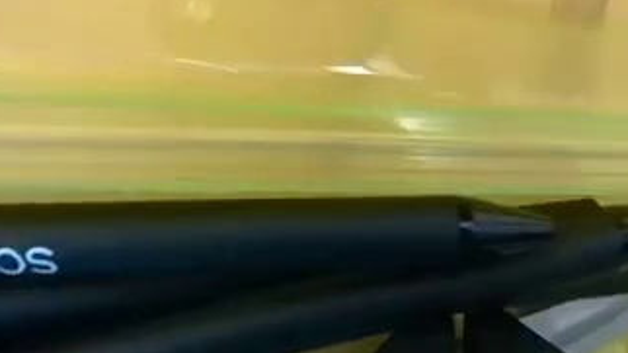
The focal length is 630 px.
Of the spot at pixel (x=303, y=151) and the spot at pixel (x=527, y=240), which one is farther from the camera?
The farther one is the spot at pixel (x=303, y=151).

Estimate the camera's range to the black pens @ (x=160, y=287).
It's 9.7 cm away.

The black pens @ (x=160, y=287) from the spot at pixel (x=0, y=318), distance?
roughly 2.2 cm

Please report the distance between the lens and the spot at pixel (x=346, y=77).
It's 12.2 cm away.

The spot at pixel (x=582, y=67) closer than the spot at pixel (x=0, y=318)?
No

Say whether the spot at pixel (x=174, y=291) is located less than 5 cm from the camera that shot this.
No

